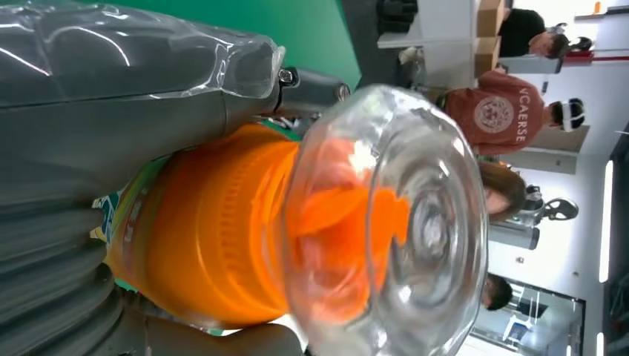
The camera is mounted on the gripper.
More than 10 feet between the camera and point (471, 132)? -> nope
